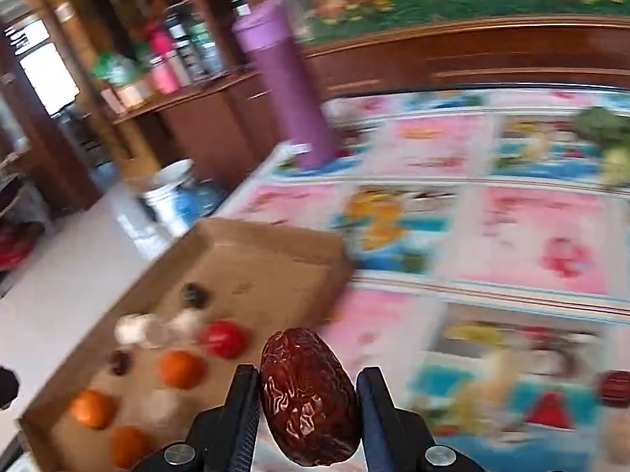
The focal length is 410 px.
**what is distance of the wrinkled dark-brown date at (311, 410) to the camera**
Approx. 102 millimeters

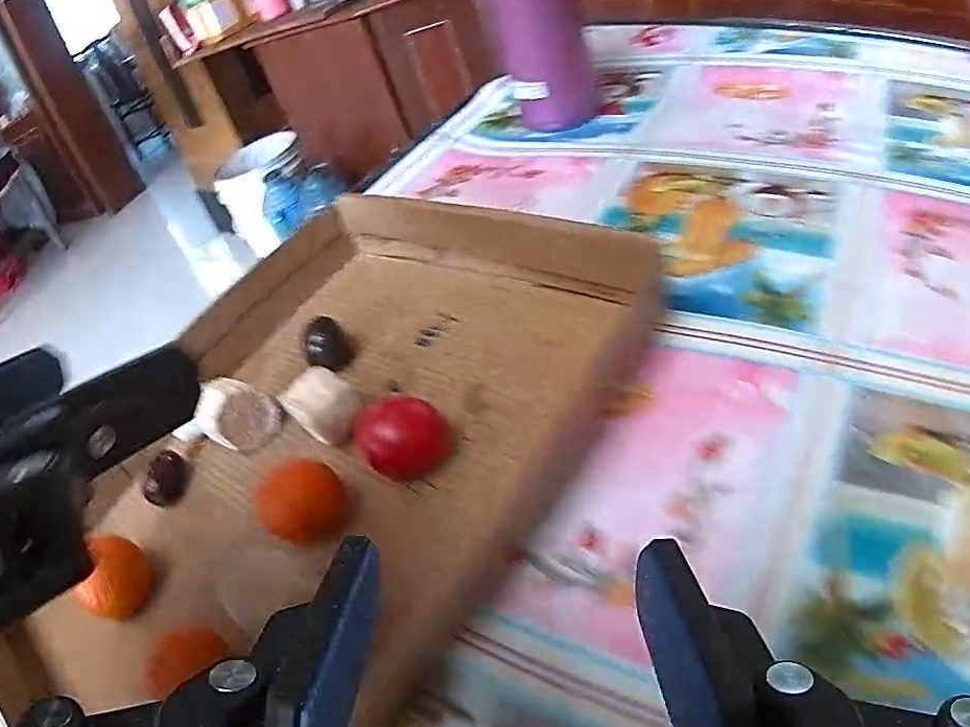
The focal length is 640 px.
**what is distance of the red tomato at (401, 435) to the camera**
Approx. 224 millimeters

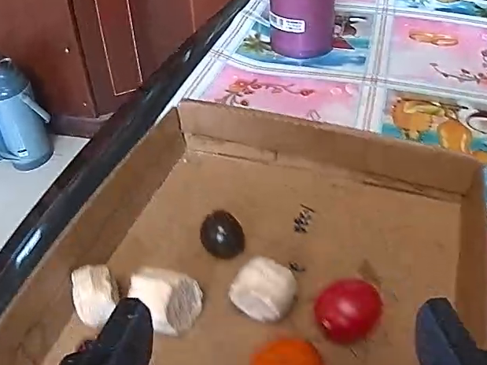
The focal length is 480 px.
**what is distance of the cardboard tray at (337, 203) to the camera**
Approx. 296 millimeters

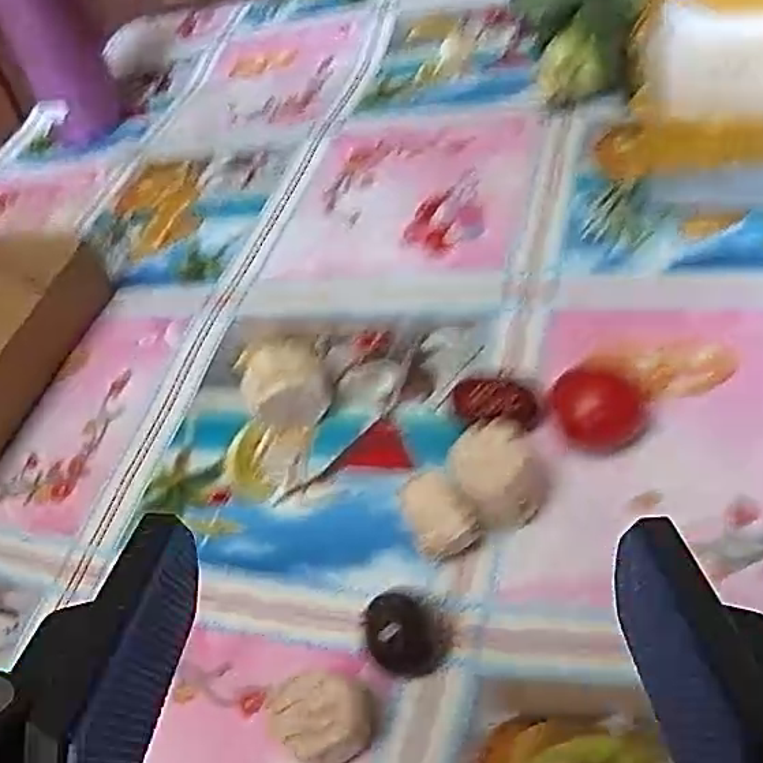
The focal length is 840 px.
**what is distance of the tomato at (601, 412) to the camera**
Approx. 260 millimeters

